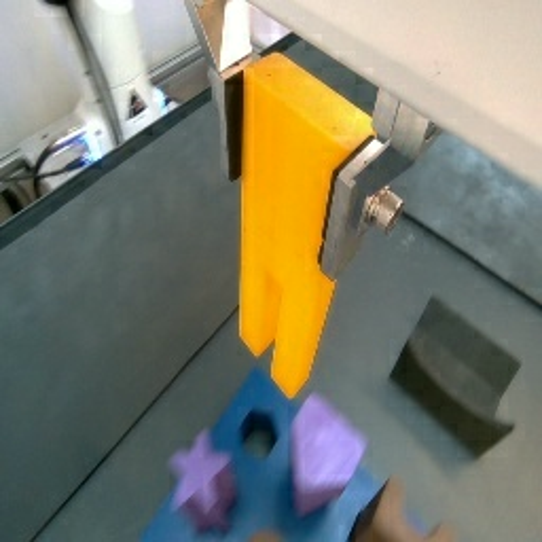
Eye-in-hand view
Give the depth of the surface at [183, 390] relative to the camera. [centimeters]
about 43.7cm
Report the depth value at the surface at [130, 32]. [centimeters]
about 50.8cm
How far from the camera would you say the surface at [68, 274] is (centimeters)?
about 37.3cm
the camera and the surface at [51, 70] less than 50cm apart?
no
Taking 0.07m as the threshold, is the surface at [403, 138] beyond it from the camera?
yes
